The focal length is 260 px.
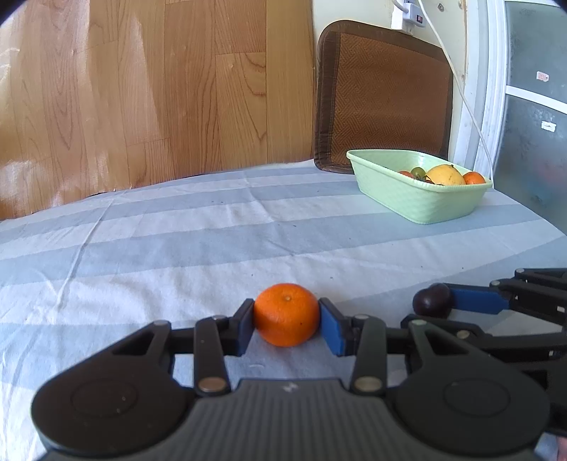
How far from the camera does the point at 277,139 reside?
47.8 cm

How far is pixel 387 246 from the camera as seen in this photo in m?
0.239

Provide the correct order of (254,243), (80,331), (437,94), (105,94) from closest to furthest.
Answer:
1. (80,331)
2. (254,243)
3. (105,94)
4. (437,94)

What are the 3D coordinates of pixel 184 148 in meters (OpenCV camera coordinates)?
(-0.193, -0.173, 0.431)

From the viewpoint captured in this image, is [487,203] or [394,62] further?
[394,62]

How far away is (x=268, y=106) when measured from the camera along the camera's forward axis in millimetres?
438

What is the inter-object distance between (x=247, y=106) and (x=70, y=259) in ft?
1.241

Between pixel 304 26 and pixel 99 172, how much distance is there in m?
0.470

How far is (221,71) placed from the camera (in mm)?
379

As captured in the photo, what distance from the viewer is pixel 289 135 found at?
1.572ft

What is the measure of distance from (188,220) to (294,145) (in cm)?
29.6

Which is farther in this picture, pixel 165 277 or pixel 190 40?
pixel 190 40

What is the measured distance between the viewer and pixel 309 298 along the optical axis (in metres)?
0.141

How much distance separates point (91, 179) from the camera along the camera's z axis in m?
0.388

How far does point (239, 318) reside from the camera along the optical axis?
114 mm

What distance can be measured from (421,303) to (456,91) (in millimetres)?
668

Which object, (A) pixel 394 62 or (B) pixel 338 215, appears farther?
(A) pixel 394 62

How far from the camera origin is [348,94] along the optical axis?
44.6cm

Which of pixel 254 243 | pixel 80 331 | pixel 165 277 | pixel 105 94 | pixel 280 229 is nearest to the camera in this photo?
pixel 80 331

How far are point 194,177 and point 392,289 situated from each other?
1.303 ft

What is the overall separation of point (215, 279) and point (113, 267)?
0.341ft

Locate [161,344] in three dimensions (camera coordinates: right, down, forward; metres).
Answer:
(-0.044, 0.034, 0.078)

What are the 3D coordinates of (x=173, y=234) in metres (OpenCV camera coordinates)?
(-0.121, -0.010, 0.254)
